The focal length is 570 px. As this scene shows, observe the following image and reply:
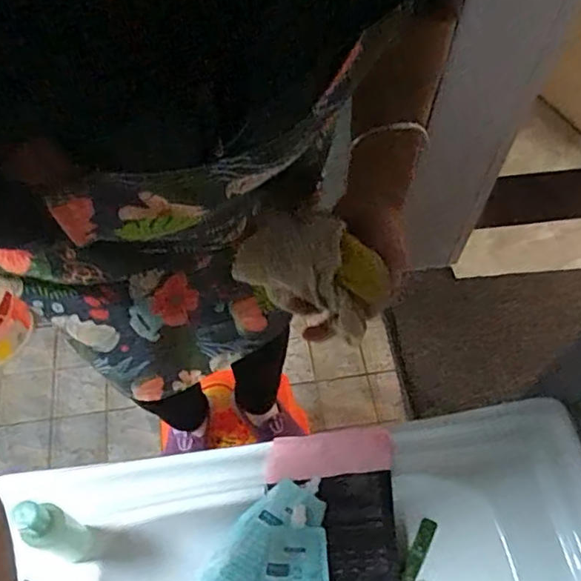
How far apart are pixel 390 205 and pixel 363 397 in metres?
1.15

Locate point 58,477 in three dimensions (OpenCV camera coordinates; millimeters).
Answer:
(-294, 237, 717)

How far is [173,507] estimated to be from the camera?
75.0 cm

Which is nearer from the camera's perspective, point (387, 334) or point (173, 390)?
point (173, 390)

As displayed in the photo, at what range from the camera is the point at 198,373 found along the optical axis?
738 mm

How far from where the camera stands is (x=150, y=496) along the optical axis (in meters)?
0.75

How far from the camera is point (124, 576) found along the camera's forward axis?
0.71m

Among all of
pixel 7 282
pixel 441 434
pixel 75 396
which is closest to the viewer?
pixel 7 282

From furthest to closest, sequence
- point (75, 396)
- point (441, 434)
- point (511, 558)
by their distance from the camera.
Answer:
point (75, 396)
point (441, 434)
point (511, 558)

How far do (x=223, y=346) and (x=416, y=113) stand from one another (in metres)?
0.40

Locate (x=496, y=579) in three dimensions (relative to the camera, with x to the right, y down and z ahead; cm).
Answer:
(26.4, 37.2, 71.3)

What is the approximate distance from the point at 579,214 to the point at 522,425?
1.10 meters

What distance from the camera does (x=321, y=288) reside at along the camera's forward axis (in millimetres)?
415

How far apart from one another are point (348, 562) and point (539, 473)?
283 mm

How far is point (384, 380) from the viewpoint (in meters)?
1.57

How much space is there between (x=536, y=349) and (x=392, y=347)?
1.257 ft

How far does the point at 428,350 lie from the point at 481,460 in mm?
831

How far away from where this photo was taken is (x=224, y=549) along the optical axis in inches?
29.10

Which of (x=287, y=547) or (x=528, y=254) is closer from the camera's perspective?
(x=287, y=547)

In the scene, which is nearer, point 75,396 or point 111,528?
point 111,528

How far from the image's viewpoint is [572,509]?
72.4 centimetres

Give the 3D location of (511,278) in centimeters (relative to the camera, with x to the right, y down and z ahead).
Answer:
(64.4, -3.5, 164.3)

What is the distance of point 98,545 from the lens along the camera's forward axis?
2.366 feet
